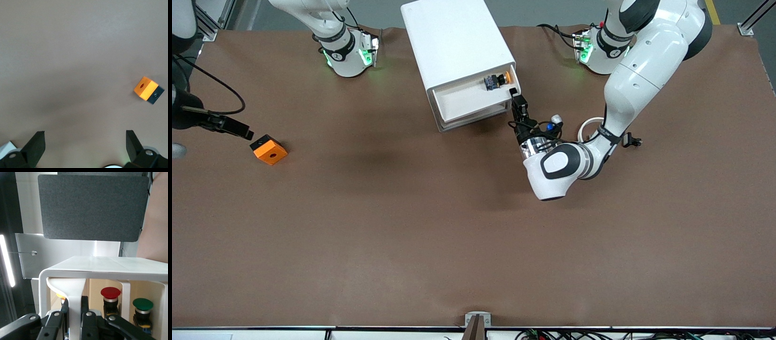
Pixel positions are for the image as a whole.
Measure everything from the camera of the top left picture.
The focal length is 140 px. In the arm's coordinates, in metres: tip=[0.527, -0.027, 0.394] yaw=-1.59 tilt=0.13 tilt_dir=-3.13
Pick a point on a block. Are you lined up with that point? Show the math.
Block: at (148, 89)
Going straight down, the gripper lands at: (90, 73)
Offset right in the image ≈ 0.211 m
Offset up in the image ≈ -0.048 m
Image right, in the arm's axes = (cos(yaw), sin(yaw)) = (cos(-1.59), sin(-1.59)) = (-0.019, -1.000)
Image up, in the arm's axes = (-sin(yaw), cos(yaw)) = (1.000, -0.019)
Move = offset right × image right + offset up × image up = 0.211 × (-0.019, -1.000) + (-0.048) × (1.000, -0.019) = (-0.052, -0.210) m
New position = tip + move = (0.527, -0.027) + (-0.052, -0.210) = (0.475, -0.237) m
Distance to move = √((-0.052)² + (-0.210)²) = 0.216 m
Lined up (within 0.02 m)? 0.216 ≥ 0.02, so no
